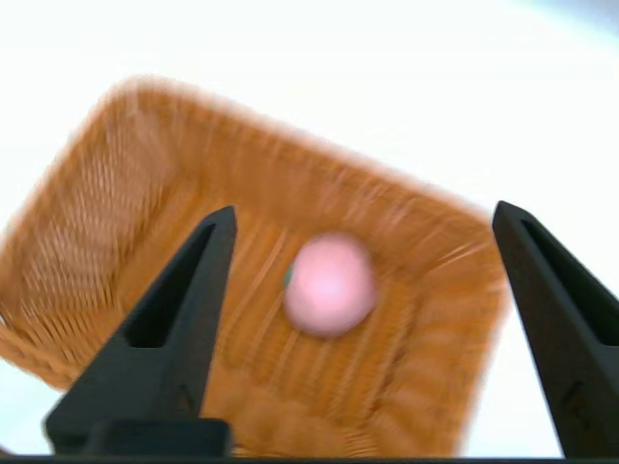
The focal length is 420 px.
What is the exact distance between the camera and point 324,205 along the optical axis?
12.88 inches

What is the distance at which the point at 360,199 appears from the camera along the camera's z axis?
1.004 ft

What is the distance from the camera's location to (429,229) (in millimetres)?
295

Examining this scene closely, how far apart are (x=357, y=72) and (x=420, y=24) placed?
0.306 ft

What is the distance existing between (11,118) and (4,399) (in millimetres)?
267

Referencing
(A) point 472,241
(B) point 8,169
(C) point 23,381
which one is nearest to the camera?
(A) point 472,241

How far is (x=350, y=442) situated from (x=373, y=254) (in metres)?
0.142

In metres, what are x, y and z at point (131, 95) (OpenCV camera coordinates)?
(-0.132, -0.102, 0.314)

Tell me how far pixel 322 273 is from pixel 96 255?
174mm

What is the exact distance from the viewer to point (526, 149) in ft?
1.261

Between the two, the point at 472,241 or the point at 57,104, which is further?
the point at 57,104

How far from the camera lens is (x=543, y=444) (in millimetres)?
301

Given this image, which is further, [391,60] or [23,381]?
[391,60]

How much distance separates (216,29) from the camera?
45.0 centimetres

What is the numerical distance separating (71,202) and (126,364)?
10.49 inches

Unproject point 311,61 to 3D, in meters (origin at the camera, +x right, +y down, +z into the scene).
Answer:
(0.002, -0.176, 0.430)

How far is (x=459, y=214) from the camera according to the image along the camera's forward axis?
0.275m

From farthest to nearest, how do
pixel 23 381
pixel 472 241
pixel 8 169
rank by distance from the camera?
pixel 8 169 > pixel 23 381 > pixel 472 241

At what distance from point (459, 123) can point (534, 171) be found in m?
0.083

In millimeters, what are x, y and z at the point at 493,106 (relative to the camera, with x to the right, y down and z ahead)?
(181, -124, 402)

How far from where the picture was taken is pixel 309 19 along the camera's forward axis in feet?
1.473

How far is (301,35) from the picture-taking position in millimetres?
442

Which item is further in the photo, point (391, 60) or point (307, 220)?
point (391, 60)
